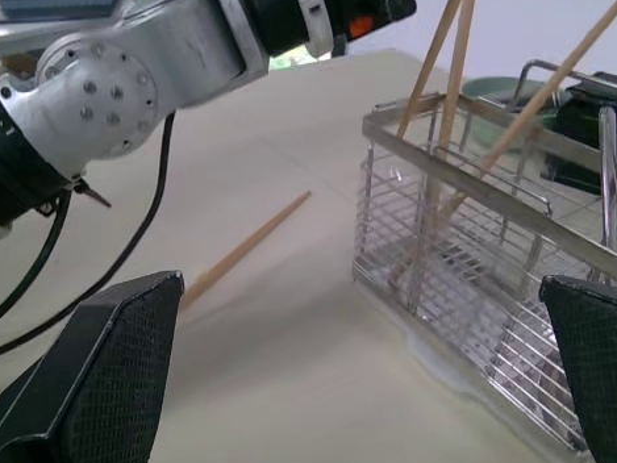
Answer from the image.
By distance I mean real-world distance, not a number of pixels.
How far is pixel x=66, y=378 to pixel x=390, y=391? Answer: 285 mm
From where the camera sits, does pixel x=278, y=208 lie nearer than pixel x=117, y=462? Answer: no
camera to pixel x=129, y=19 longer than camera to pixel x=436, y=271? Answer: no
How far is pixel x=390, y=391 from me, looking through this camera? Answer: 322 mm
How far off is pixel x=66, y=378 from whoever took this picture? Answer: 61 mm
Please report the distance between the lens and pixel x=300, y=346. Answer: 351 mm
Give me the direct distance from pixel x=117, y=462 to pixel x=129, y=19. Answer: 214 mm
In three-dimensional space, how far apart are pixel x=436, y=271 and pixel x=300, y=346? Answer: 103 mm
